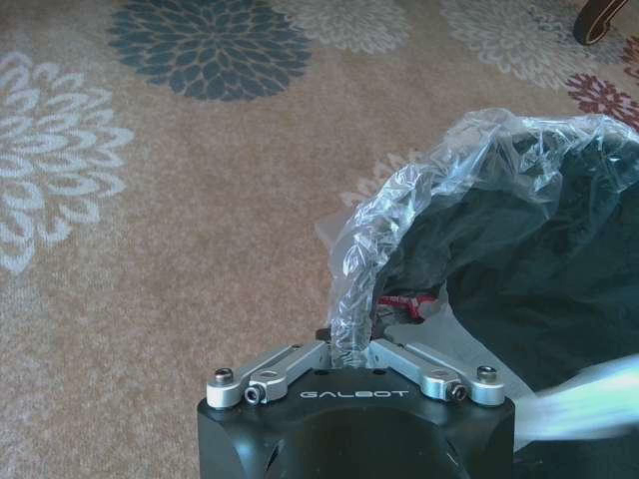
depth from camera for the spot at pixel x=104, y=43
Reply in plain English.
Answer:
From the viewpoint of this photo, the spot at pixel x=104, y=43 is 68.6 centimeters away.
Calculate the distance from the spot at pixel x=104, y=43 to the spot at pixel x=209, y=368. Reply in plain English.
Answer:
Going straight from the spot at pixel x=104, y=43 to the spot at pixel x=209, y=368 covers 60.8 centimeters.
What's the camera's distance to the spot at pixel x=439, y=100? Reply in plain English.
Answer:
The spot at pixel x=439, y=100 appears at a camera distance of 81.1 centimeters.
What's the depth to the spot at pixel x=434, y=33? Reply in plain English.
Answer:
In camera coordinates, the spot at pixel x=434, y=33 has a depth of 95.1 centimeters.
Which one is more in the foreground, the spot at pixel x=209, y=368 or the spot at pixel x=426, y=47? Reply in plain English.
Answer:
Of the two, the spot at pixel x=209, y=368 and the spot at pixel x=426, y=47, the one nearest the camera is the spot at pixel x=209, y=368.
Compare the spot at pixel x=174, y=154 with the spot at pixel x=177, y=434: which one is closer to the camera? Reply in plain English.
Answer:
The nearer to the camera, of the spot at pixel x=174, y=154 and the spot at pixel x=177, y=434, is the spot at pixel x=177, y=434.
